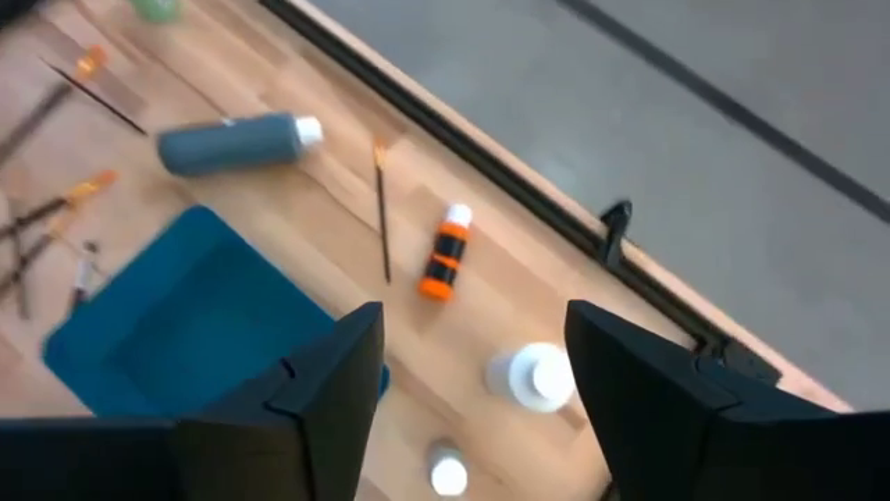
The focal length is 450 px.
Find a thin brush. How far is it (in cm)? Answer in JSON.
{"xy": [378, 145], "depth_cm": 52.2}
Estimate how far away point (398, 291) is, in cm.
47.6
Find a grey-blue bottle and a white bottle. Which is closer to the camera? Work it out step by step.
Grey-blue bottle: pixel (242, 144), depth ≈ 47.3 cm
White bottle: pixel (530, 376), depth ≈ 30.6 cm
Compare the depths: 30.6 < 47.3
Closer: white bottle
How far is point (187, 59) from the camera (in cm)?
54.4
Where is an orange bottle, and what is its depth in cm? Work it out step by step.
Pixel: (440, 273)
Endpoints: (432, 298), (464, 204)
Apparent size = √((464 − 432)² + (298 − 204)²) = 99 px
True size ≈ 10.4 cm
Distance from the camera = focal length × true size ÷ apparent size = 450 × 10.4 ÷ 99 = 47.3 cm
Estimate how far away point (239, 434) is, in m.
0.04
